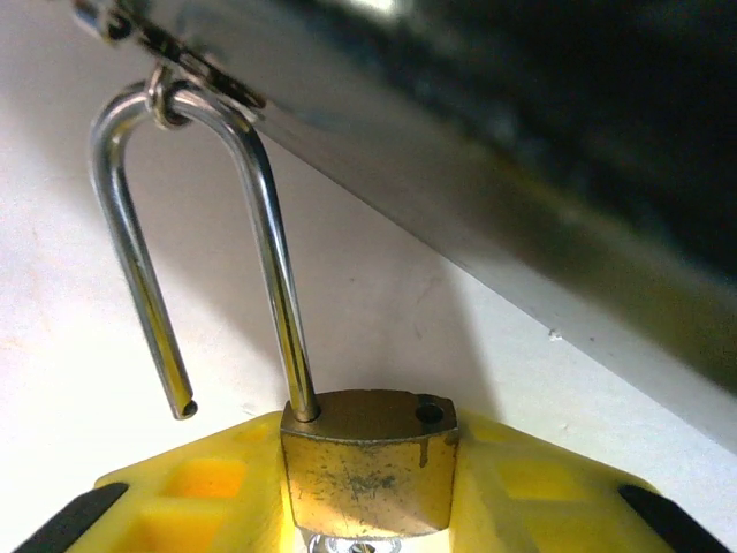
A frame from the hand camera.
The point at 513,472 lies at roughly 7.0 centimeters from the camera.
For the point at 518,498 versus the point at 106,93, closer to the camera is the point at 518,498.
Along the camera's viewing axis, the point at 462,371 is 9.6 centimeters out.
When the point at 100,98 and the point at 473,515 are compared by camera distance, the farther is the point at 100,98.
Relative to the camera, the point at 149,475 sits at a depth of 6.7 centimeters.
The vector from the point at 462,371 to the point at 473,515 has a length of 3.0 centimeters.
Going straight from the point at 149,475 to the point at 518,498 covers 5.6 centimeters.
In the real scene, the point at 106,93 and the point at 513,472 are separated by 14.4 centimeters, point to point.
